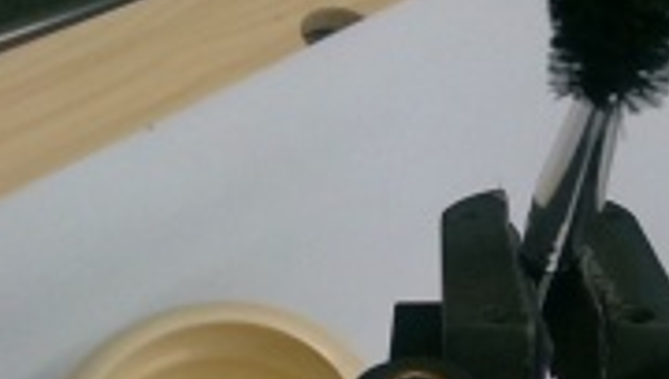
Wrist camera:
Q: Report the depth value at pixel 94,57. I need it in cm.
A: I'd estimate 46.5 cm.
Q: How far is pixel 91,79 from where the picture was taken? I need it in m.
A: Approximately 0.455 m.
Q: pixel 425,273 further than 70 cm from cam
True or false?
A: false
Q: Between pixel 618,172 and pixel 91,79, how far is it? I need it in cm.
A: My estimate is 29.4 cm.
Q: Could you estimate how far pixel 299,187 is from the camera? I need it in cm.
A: About 40.5 cm.
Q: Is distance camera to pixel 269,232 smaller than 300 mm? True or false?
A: false
